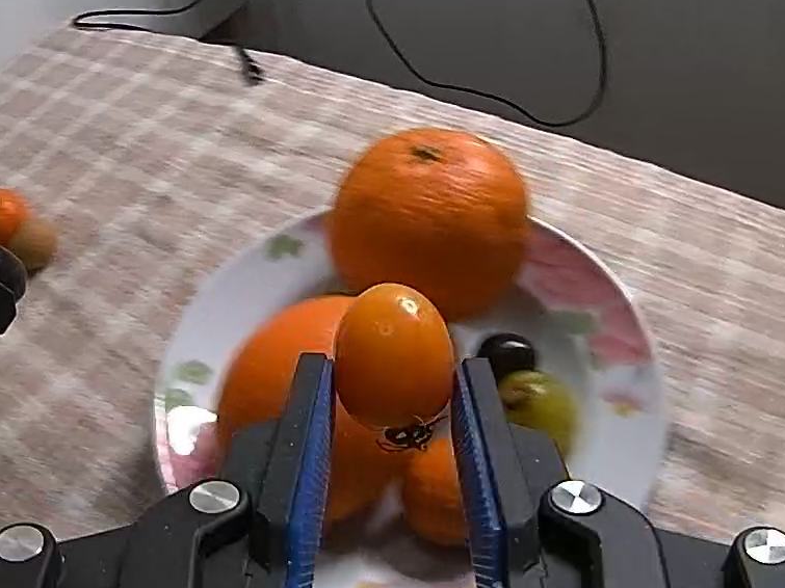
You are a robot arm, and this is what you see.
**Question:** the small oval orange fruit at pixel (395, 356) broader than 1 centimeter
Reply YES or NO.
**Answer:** YES

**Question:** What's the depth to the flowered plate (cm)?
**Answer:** approx. 17.2 centimeters

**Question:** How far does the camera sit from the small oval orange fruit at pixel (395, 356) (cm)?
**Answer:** approx. 11.6 centimeters

